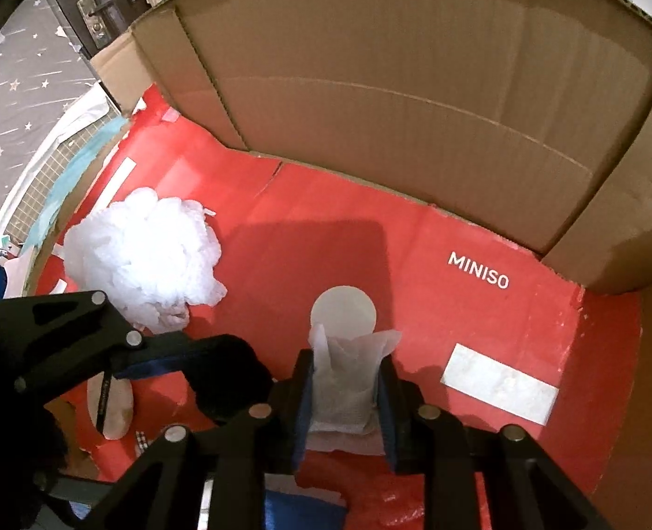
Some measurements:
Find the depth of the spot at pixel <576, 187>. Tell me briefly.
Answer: Approximately 7.7cm.
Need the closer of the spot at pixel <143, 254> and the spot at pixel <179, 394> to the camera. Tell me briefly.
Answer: I'd say the spot at pixel <143, 254>.
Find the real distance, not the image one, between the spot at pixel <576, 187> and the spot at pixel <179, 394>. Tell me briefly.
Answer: Around 21.5cm, point to point.
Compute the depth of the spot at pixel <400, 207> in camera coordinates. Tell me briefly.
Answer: That's 15.3cm.
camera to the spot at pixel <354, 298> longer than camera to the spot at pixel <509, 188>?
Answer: yes
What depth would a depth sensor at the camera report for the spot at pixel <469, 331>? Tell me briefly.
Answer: The camera is 12.1cm from the spot at pixel <469, 331>.
